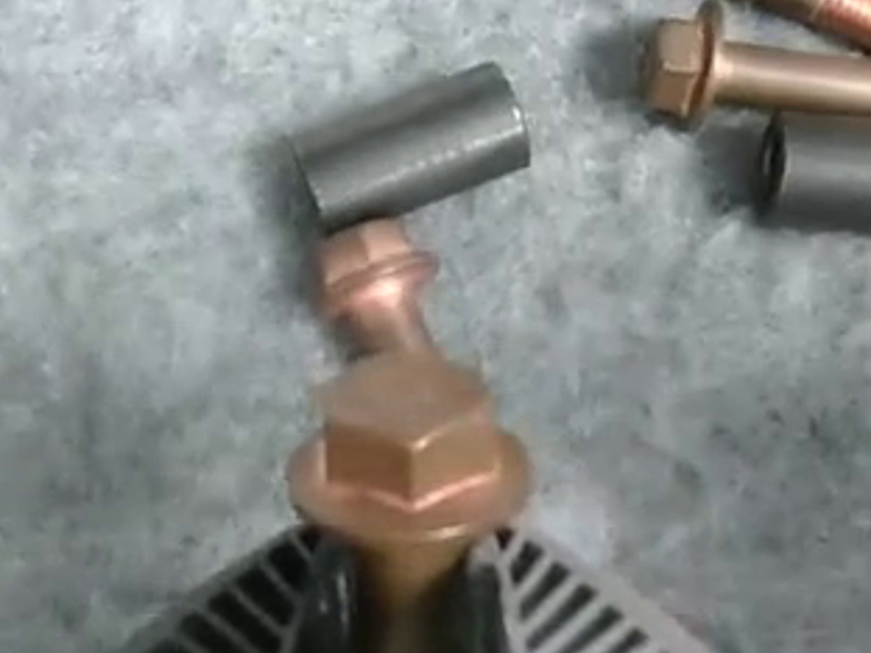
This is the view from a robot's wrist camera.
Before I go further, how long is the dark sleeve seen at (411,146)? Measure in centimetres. It comes to about 3.5 centimetres.
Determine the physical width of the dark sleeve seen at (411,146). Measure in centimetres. My estimate is 1.8 centimetres.
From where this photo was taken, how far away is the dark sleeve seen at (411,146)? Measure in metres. The depth is 0.189 metres.
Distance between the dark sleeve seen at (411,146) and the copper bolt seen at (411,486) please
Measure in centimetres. Around 9.2 centimetres.
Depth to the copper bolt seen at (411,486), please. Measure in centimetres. Depth: 10.7 centimetres.
